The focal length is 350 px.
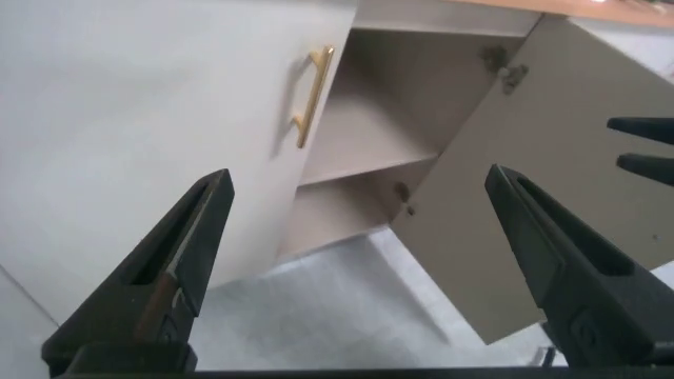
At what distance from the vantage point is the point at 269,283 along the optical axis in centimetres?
87.3

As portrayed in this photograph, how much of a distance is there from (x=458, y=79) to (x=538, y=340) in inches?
33.00

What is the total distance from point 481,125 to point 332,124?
30.1 centimetres

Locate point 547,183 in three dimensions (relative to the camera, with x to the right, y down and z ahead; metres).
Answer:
(0.387, -0.018, 0.622)

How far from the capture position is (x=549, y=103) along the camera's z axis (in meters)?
0.577

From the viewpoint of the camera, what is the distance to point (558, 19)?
0.532 meters

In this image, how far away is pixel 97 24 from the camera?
0.236m

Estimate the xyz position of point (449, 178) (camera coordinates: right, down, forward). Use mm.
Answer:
(256, -35, 775)

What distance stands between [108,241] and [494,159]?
2.184 ft

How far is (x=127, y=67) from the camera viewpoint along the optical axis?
0.272 m

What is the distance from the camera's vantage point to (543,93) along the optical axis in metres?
0.579

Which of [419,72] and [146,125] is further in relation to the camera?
[419,72]

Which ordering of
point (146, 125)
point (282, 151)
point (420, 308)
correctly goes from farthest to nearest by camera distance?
point (420, 308)
point (282, 151)
point (146, 125)

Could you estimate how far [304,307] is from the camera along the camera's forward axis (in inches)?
34.06

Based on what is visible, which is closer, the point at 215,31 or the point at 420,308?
the point at 215,31

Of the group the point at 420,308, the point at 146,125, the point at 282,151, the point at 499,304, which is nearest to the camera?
the point at 146,125

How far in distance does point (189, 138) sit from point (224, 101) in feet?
0.192

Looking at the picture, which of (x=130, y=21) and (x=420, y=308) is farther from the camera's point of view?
(x=420, y=308)

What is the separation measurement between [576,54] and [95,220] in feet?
2.341

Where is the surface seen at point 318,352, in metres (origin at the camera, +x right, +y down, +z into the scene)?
(-0.041, 0.376, 0.811)

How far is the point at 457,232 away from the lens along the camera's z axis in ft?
2.635

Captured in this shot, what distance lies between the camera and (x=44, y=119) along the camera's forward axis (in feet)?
0.886

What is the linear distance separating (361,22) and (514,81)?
38.0 cm
